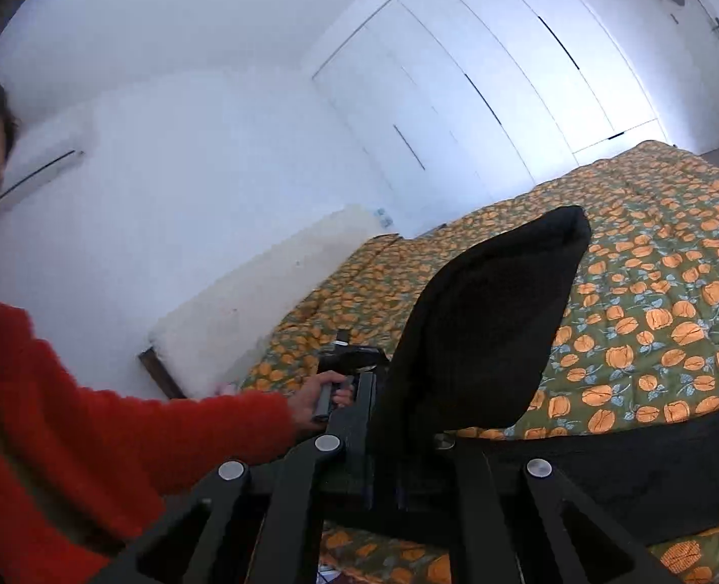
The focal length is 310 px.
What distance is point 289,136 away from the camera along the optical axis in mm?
2200

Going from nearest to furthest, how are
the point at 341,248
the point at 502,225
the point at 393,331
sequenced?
1. the point at 393,331
2. the point at 502,225
3. the point at 341,248

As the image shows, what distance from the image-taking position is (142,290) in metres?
1.304

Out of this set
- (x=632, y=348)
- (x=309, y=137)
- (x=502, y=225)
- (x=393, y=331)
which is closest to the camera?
(x=632, y=348)

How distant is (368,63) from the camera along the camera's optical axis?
86.54 inches

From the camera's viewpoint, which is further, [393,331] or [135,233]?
[135,233]

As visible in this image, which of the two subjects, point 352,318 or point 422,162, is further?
point 422,162

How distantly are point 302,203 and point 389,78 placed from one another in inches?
53.19

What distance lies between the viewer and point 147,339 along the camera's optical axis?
1264 mm

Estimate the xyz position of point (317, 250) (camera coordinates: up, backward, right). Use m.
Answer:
(0.236, -1.757, -0.239)

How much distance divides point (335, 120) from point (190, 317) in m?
2.238

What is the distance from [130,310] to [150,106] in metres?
1.395

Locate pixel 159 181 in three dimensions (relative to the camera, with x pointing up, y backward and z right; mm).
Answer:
(650, -1474, -1187)

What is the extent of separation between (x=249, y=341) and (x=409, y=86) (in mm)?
2249

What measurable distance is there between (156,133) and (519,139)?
251.1 cm

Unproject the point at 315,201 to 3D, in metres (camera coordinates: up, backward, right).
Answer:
(0.653, -2.186, -0.323)

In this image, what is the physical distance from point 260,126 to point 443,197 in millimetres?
1612

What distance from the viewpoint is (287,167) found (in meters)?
2.113

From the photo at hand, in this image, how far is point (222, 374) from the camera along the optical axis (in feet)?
4.172

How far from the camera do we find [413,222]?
278.4 cm

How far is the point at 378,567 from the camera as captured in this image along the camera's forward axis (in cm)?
25.6

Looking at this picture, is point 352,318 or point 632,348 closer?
point 632,348

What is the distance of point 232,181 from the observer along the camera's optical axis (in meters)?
1.801
